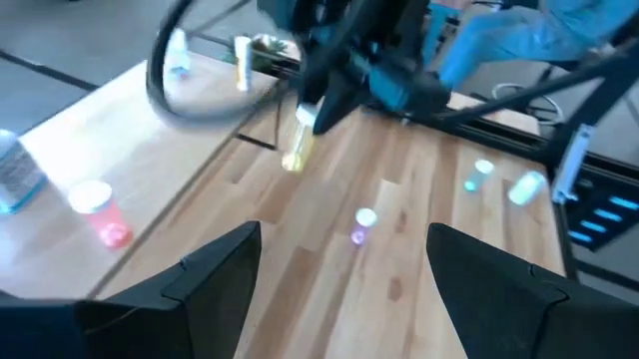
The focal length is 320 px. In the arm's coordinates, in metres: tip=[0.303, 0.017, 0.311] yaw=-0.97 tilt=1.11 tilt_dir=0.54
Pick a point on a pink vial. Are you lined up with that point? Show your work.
Pink vial: pixel (92, 200)
Spot straight below the gripper: below the image
Offset right in the image ≈ -0.171 m
Offset up in the image ≈ 0.094 m
Image right, in the arm's axes = (cos(yaw), sin(yaw)) = (cos(-0.97), sin(-0.97)) = (0.565, -0.825)
Image up, in the arm's axes = (-sin(yaw), cos(yaw)) = (0.825, 0.565)
Move = offset right · image right + offset up · image up = -0.171 · (0.565, -0.825) + 0.094 · (0.825, 0.565) = (-0.019, 0.194) m
Goal = tip + move = (0.303, 0.017) + (-0.019, 0.194) = (0.284, 0.211) m
Length of the move = √((-0.019)² + 0.194²) = 0.195 m
Lined up (within 0.02 m)? 0.195 ≥ 0.02, so no
